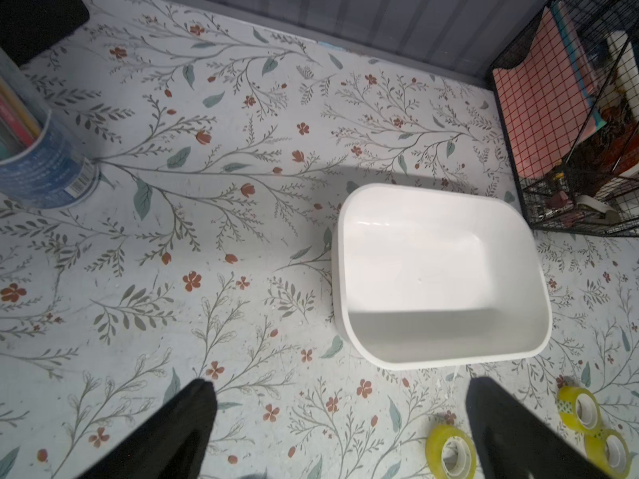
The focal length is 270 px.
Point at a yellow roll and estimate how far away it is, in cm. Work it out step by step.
Location: (576, 403)
Edges: (559, 412), (599, 407)
Size in pixels = sqrt((599 - 559)**2 + (412 - 407)**2) = 40 px
True size ~ 5.3 cm
Depth = focal length * true size / size in pixels = 270 * 5.3 / 40 = 35.8 cm
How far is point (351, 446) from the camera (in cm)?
25.7
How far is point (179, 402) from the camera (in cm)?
7.9
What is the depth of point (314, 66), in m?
0.378
